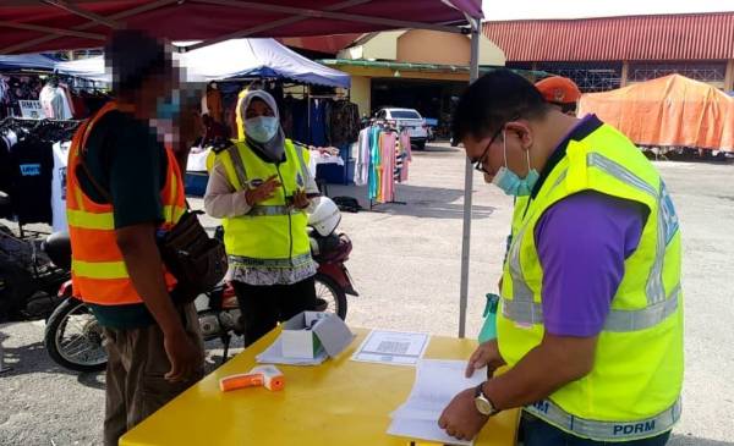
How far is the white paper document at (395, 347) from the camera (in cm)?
252.9
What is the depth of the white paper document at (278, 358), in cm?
237.3
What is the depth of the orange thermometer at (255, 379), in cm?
210.2
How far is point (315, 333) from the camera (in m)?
2.401
